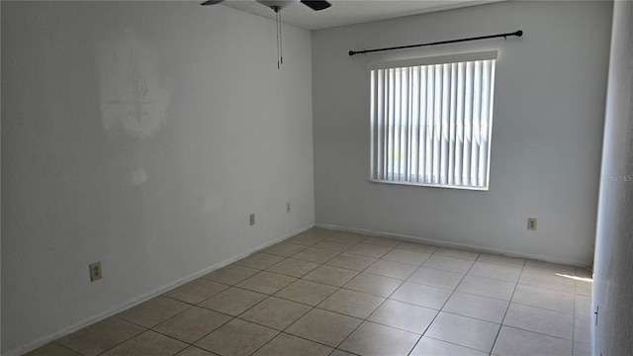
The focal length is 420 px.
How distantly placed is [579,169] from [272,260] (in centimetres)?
287

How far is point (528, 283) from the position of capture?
338 centimetres

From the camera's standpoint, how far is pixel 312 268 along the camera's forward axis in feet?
12.5

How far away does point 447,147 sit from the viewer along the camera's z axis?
421cm

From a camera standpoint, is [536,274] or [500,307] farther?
[536,274]

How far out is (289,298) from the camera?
3.19 metres

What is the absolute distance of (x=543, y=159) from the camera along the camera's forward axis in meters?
3.76

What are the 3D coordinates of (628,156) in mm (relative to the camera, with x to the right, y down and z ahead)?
(769, -52, 1028)

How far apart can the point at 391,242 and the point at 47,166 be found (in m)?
3.27

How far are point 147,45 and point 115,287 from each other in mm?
1774

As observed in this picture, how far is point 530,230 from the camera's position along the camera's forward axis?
153 inches

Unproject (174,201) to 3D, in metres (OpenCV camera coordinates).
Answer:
(-1.16, 0.19, 3.40)

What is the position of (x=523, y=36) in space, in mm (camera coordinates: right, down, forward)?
(1853, -1270, 3732)

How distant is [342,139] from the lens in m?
4.89

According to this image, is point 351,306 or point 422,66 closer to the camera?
point 351,306

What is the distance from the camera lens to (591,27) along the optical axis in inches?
136

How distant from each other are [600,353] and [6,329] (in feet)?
9.80

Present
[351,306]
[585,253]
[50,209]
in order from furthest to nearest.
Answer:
[585,253] > [351,306] > [50,209]

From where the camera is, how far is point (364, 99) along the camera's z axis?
4684mm

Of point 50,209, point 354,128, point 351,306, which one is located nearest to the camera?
point 50,209

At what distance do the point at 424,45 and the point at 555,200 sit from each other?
75.5 inches

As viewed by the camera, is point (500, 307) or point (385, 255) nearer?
point (500, 307)

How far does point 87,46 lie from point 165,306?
1.87m
